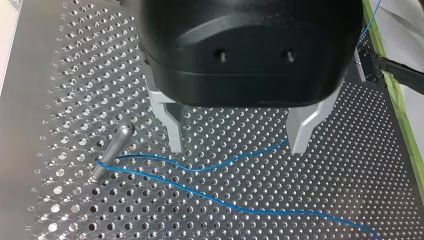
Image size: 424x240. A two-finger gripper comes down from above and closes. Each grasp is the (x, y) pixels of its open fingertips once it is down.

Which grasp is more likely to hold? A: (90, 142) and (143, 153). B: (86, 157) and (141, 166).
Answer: A

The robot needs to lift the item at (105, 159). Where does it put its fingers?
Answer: [[97, 140], [136, 151]]

